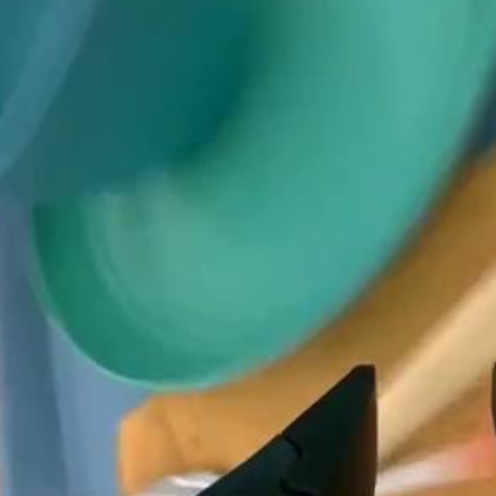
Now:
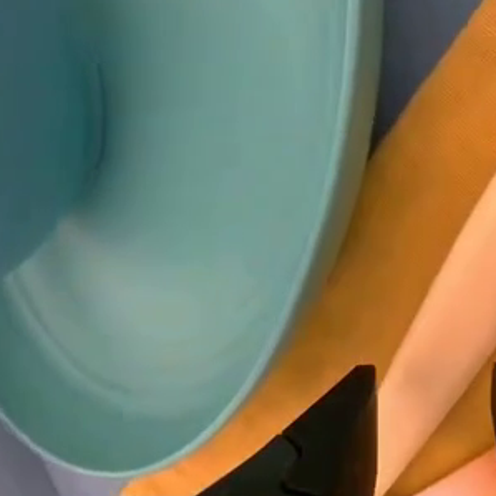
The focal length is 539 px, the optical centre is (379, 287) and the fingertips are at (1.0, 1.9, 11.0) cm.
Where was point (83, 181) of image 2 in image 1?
[189, 147]
